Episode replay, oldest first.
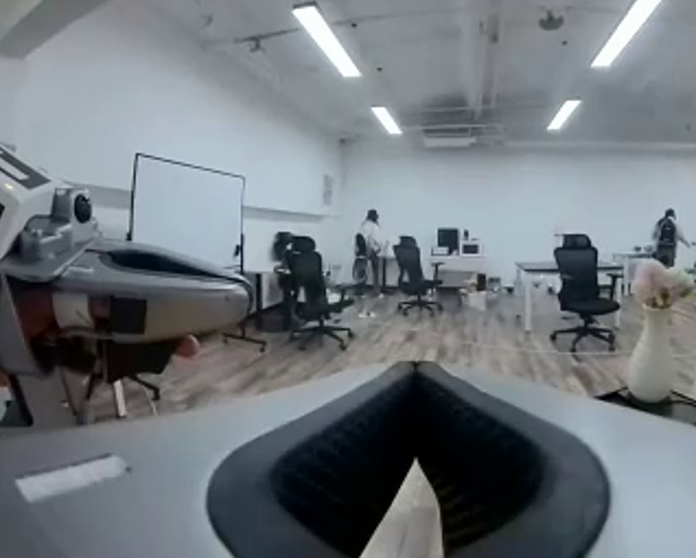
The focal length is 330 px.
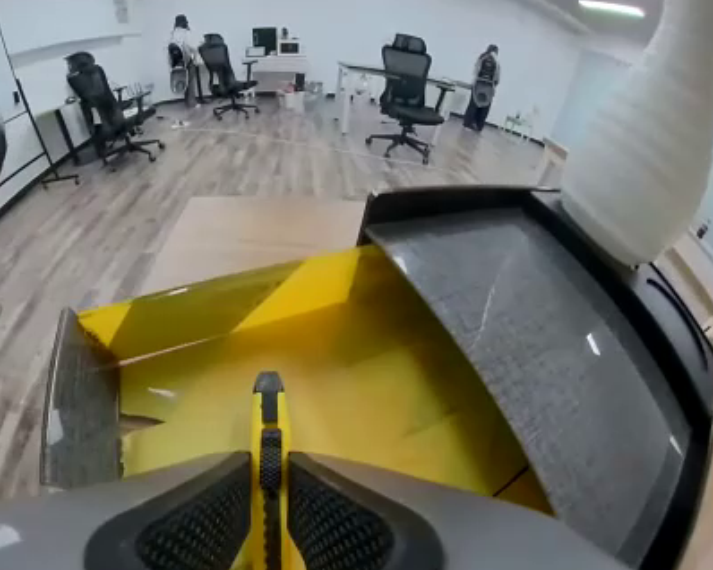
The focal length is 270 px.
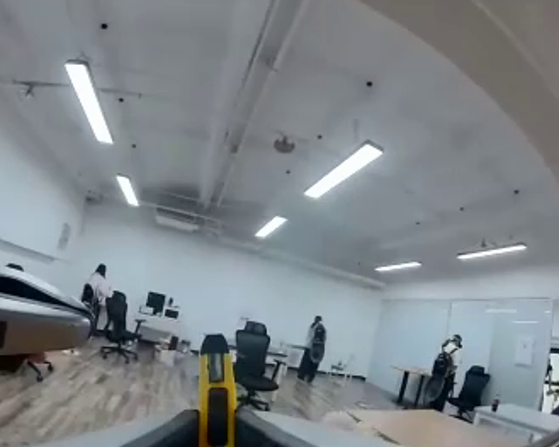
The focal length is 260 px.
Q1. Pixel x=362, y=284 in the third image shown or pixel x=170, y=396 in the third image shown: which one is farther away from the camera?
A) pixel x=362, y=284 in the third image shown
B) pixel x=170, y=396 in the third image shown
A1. A

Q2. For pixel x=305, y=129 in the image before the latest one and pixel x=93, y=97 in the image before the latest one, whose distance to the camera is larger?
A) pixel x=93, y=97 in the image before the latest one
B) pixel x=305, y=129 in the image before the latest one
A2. B

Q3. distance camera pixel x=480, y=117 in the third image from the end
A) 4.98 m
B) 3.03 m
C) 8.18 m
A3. A

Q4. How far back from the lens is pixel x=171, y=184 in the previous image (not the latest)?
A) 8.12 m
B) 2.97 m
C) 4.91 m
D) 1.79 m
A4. D

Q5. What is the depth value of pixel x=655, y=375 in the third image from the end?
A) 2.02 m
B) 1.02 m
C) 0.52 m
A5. C

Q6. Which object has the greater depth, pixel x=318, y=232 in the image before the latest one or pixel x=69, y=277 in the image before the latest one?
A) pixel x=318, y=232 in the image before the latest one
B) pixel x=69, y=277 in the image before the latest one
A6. B

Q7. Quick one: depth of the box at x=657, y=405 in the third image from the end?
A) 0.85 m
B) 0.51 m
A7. B

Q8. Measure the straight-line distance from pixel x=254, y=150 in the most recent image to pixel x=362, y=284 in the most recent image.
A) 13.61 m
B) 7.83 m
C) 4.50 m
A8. C

